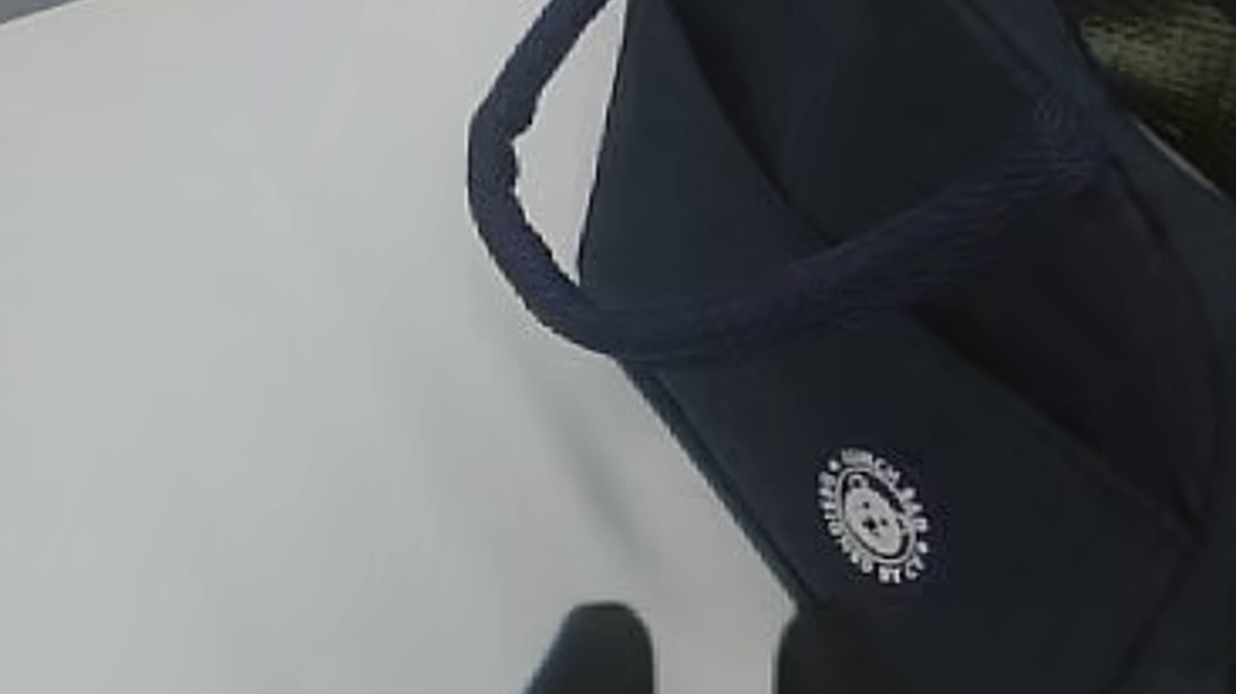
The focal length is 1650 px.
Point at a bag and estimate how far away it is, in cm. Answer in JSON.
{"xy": [1012, 264], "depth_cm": 30.0}
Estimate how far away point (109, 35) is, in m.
0.60
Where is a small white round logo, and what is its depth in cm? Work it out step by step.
Position in the image: (870, 510)
Endpoints: (832, 457), (916, 575)
Apparent size = sqrt((916 - 832)**2 + (575 - 457)**2) = 145 px
Actual size ~ 3.1 cm
Distance from the camera = focal length * actual size / apparent size = 1650 * 3.1 / 145 = 35.3 cm
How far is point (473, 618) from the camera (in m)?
0.45
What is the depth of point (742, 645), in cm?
44.7
